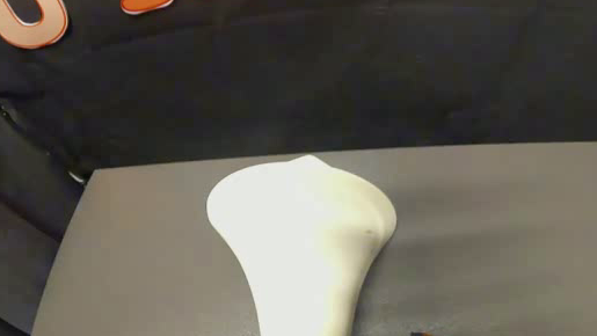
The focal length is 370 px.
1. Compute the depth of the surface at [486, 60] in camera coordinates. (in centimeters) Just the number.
73.6
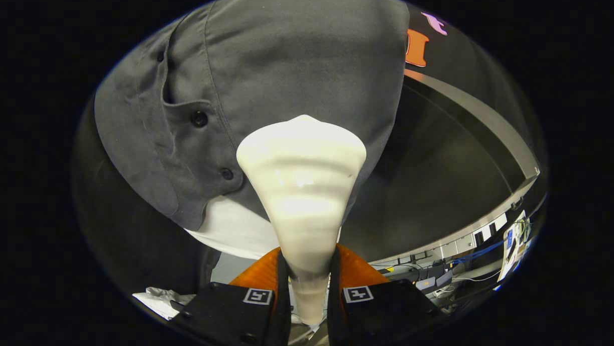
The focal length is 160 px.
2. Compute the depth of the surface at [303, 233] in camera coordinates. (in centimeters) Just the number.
11.1
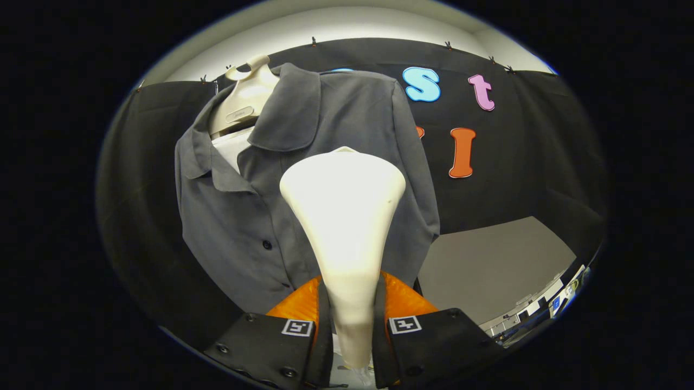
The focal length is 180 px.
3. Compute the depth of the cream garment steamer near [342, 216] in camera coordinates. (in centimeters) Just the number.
11.6
